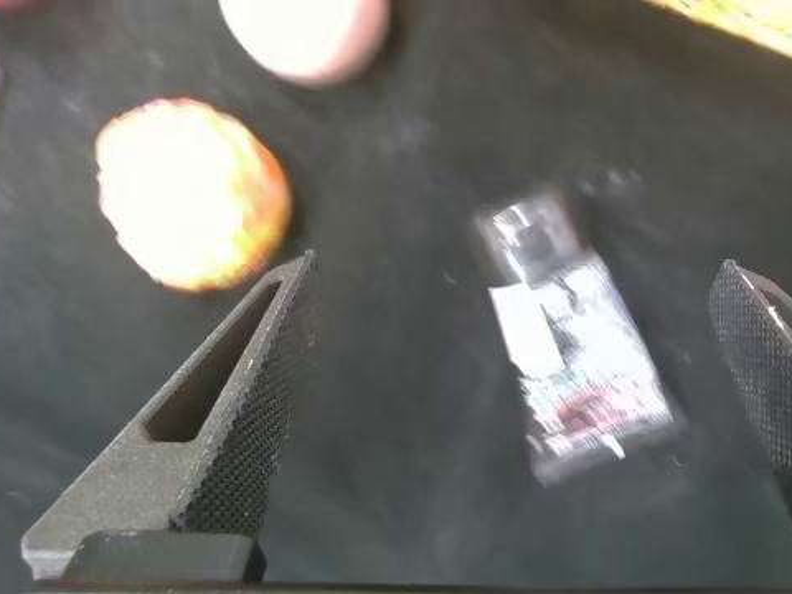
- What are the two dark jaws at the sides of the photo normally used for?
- Gripping and holding objects
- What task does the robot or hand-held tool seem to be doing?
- Picking up a small item
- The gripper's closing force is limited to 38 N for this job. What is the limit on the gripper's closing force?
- 38 N
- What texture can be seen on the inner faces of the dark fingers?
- They have a fine, bumpy grid-like texture.
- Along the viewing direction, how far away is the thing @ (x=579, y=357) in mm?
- 226 mm
